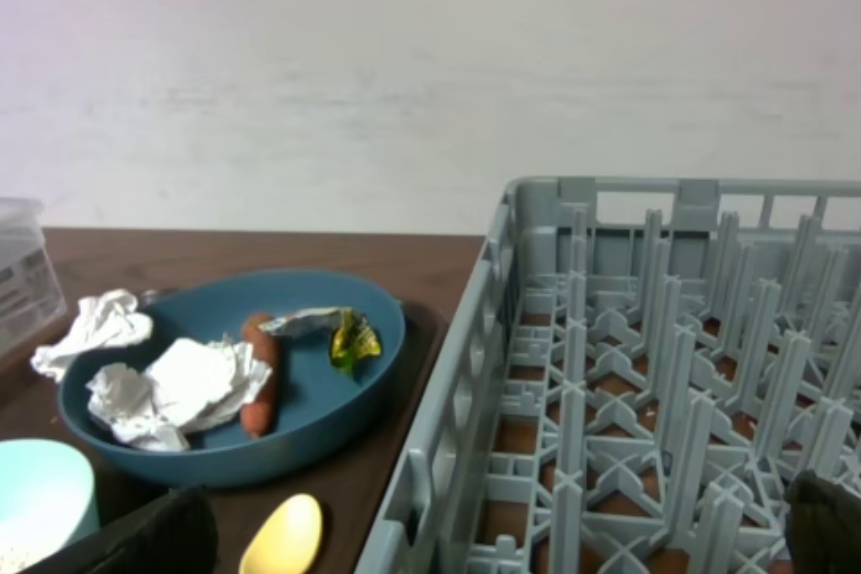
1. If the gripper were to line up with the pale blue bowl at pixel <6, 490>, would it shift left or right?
left
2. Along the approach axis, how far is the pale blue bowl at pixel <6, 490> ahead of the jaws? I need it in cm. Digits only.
15.3
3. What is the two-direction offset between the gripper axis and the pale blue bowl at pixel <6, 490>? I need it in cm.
24.3 to the left / 12.6 down
